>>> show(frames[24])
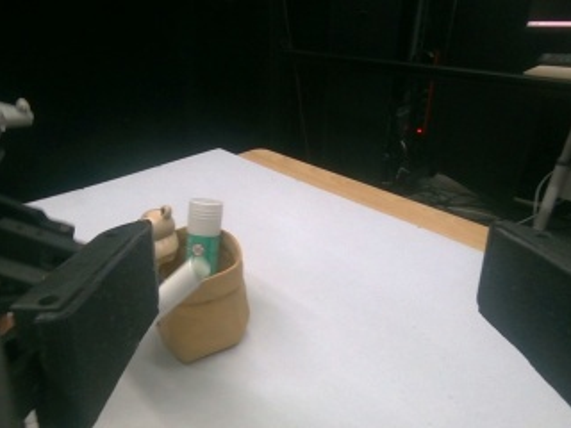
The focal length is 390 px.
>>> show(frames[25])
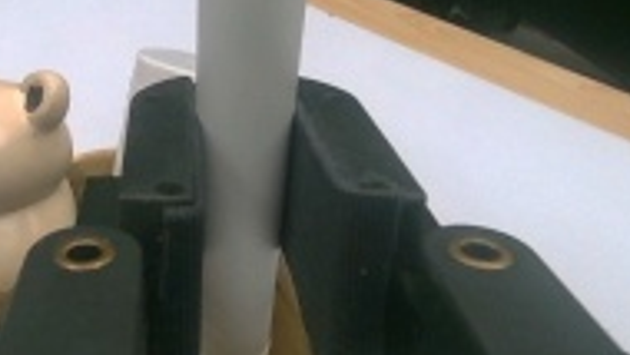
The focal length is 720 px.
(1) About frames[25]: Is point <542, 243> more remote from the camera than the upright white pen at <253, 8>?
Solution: yes
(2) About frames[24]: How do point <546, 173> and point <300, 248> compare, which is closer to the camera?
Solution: Point <300, 248>.
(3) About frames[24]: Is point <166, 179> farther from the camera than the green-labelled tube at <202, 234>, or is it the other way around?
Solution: The more distant is point <166, 179>.
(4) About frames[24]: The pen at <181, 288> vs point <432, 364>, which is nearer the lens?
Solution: The pen at <181, 288>, it seems.
